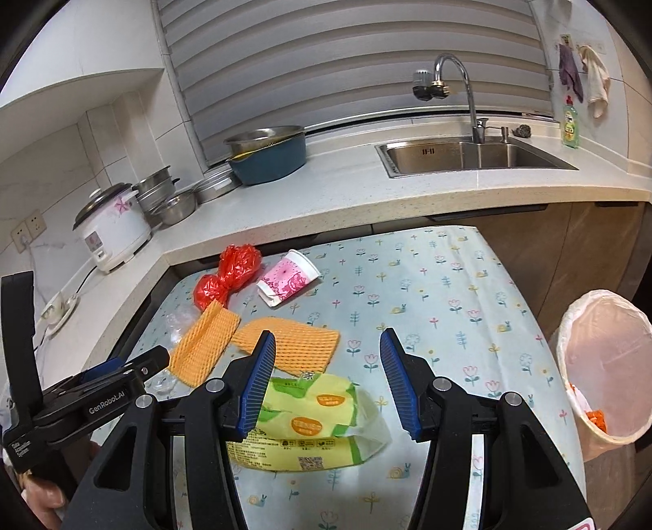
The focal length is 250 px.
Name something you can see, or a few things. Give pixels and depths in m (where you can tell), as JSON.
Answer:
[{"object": "yellow-green wrapper", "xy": [310, 423], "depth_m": 0.151}, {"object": "dish-soap bottle", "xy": [569, 122]}, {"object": "pale liner", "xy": [602, 366]}]

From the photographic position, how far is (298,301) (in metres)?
0.378

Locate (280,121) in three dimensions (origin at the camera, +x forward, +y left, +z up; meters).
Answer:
(0.876, 0.188, 0.617)

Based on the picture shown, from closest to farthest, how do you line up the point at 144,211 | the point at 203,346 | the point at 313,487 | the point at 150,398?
the point at 150,398 < the point at 313,487 < the point at 203,346 < the point at 144,211

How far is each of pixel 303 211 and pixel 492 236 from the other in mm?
396

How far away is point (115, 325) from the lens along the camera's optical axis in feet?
1.218

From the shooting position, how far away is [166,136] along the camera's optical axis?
861mm

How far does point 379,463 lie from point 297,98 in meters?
1.076

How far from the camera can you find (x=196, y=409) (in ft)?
0.208

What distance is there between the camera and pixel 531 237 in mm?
439

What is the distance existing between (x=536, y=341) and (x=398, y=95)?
0.952 metres

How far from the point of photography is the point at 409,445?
179mm

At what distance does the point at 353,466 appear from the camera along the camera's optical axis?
177 millimetres

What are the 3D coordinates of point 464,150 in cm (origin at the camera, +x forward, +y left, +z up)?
(74.3, -49.7, 45.1)

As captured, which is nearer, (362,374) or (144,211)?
(362,374)

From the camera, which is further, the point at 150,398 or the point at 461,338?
the point at 461,338

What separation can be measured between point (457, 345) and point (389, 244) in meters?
0.231

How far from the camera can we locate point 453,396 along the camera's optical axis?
0.069 meters
